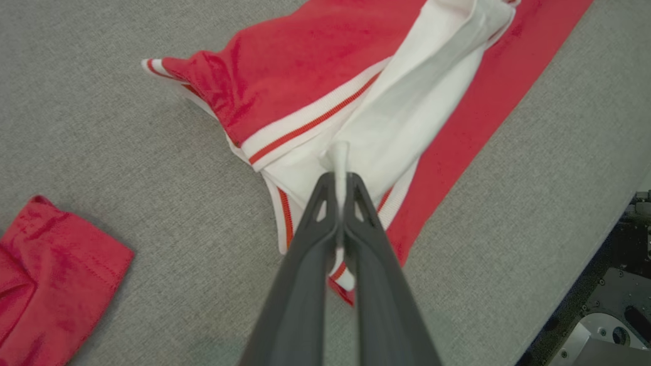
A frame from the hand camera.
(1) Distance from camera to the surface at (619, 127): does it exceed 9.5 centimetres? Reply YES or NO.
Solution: YES
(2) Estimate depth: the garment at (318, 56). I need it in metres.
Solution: 0.190 metres from the camera.
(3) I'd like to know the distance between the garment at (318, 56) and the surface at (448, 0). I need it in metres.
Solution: Roughly 0.087 metres.
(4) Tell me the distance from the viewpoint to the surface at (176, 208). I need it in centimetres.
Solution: Close to 18.0 centimetres.
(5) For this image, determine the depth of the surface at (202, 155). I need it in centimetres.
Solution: Depth: 18.8 centimetres.
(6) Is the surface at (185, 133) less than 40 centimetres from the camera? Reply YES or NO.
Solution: YES
